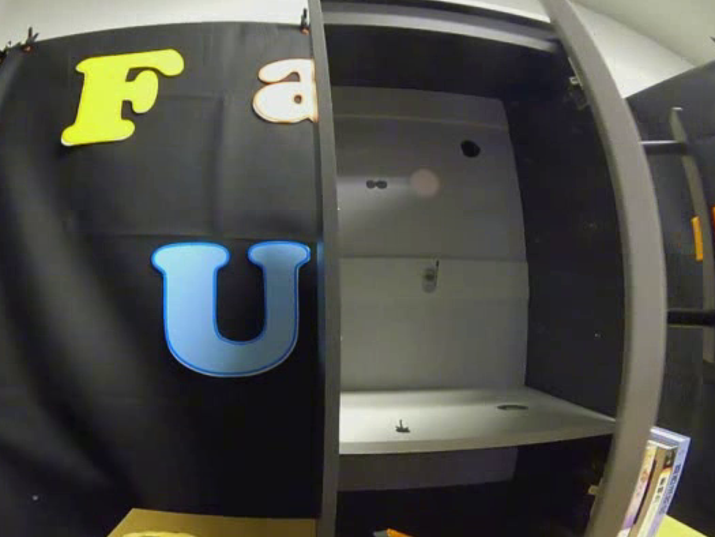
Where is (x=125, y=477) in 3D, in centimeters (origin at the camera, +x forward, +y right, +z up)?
(72.6, -48.0, -49.9)

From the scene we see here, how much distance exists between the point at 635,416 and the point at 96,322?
93.7cm

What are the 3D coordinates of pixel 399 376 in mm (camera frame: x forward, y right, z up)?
(680, 72, -194)

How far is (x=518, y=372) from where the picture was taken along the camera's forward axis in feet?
2.354

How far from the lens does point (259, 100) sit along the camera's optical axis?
3.044ft

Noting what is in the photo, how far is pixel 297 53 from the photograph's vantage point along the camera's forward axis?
0.990 m

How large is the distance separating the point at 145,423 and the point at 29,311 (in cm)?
37.8

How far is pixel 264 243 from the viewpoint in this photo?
0.862m

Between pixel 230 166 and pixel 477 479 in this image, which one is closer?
pixel 477 479

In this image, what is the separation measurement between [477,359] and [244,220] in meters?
0.540

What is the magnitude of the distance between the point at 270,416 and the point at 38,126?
952 mm

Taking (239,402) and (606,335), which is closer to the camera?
(606,335)

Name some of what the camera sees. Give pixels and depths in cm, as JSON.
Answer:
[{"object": "cabinet", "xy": [444, 289], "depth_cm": 71.1}]

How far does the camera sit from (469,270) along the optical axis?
723 millimetres

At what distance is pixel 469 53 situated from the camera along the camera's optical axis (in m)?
0.594

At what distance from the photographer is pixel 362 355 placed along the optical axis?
2.209 ft

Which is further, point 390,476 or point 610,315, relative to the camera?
point 390,476

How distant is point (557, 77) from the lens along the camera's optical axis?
22.66 inches
